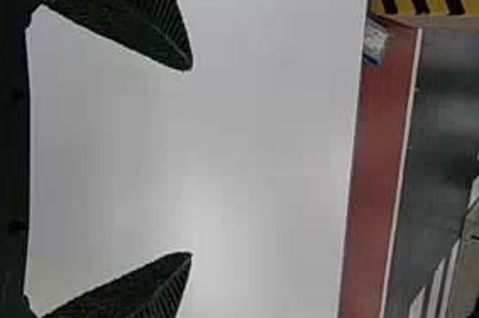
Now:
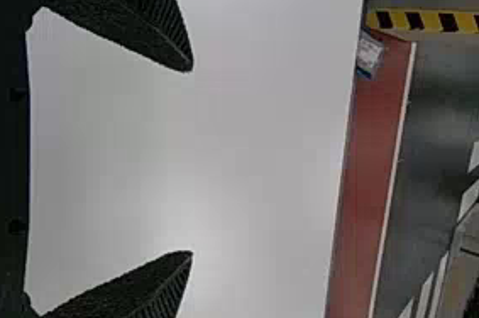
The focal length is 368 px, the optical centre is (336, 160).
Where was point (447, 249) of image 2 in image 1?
[458, 237]
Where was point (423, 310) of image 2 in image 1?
[436, 297]
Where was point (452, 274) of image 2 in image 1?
[464, 262]
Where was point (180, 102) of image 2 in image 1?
[194, 78]
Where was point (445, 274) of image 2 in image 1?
[457, 262]
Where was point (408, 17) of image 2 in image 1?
[414, 2]
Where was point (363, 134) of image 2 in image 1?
[371, 122]
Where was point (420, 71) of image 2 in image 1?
[427, 58]
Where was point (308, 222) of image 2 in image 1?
[322, 201]
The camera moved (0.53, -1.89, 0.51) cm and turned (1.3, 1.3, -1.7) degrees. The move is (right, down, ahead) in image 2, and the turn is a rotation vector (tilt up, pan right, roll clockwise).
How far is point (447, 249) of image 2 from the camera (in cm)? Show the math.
Match in image 1: (458, 237)
Lens distortion: small
With the camera's turn undone = (458, 237) rotated by (-1.3, -1.3, 1.7) degrees = (447, 249)
Disparity in x = 447 - 447 = 0 px, too small to triangulate
Depth by eye ≈ 626.2 cm
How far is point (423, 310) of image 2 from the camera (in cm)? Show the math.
Match in image 1: (436, 297)
Lens distortion: small
With the camera's turn undone = (436, 297) rotated by (-1.3, -1.3, 1.7) degrees = (424, 309)
Disparity in x = 424 - 423 = 1 px, too small to triangulate
Depth by eye ≈ 558.1 cm
